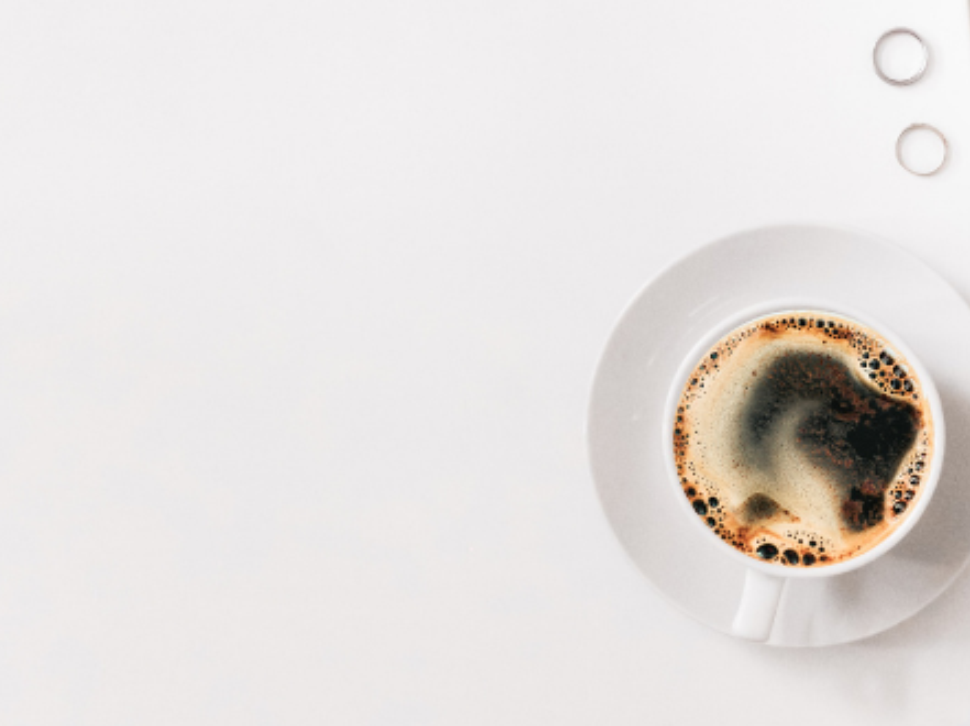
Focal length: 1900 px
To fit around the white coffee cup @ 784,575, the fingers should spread 9.6 centimetres.
